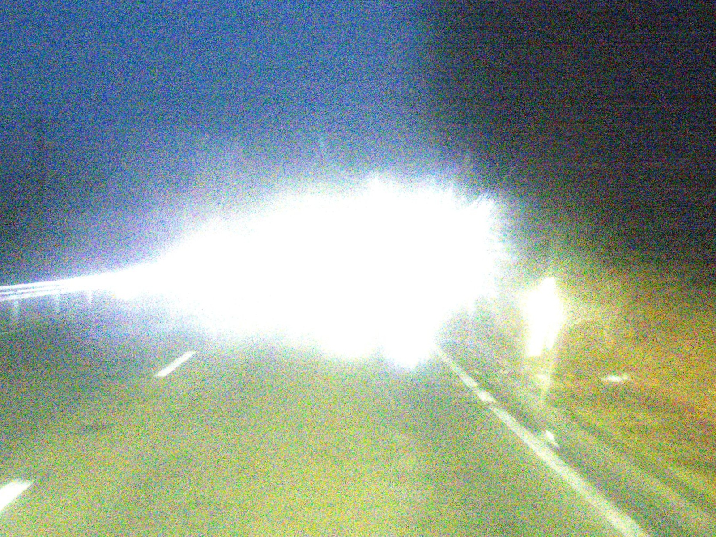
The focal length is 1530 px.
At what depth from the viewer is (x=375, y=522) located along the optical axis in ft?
26.6

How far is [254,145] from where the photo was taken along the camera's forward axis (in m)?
62.5

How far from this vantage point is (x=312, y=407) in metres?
14.0

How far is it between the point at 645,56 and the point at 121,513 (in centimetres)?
1615

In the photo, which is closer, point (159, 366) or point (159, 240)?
point (159, 366)

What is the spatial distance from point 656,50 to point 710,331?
9.04 metres

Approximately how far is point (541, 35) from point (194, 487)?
18398mm

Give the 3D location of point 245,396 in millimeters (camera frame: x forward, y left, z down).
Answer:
(14718, 1080, 1225)

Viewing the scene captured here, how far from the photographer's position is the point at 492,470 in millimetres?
10164

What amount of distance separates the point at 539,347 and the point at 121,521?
432 inches

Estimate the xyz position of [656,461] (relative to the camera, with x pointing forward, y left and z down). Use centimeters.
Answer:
(982, -190, 122)

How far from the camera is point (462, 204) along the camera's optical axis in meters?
18.6

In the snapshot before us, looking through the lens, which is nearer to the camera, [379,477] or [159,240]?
[379,477]

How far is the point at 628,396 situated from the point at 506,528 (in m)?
5.97

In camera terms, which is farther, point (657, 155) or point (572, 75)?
point (572, 75)

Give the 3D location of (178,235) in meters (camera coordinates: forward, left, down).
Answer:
(62.29, 7.30, -1.33)

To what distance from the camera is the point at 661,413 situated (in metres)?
12.2

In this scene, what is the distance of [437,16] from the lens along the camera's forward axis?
3283 centimetres

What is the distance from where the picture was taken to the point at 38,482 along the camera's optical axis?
9.29m

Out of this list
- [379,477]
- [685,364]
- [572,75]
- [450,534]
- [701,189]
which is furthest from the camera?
[572,75]

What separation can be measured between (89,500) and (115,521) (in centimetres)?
86

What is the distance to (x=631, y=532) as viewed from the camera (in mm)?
7949

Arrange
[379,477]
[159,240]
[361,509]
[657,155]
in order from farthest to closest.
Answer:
[159,240] > [657,155] > [379,477] > [361,509]
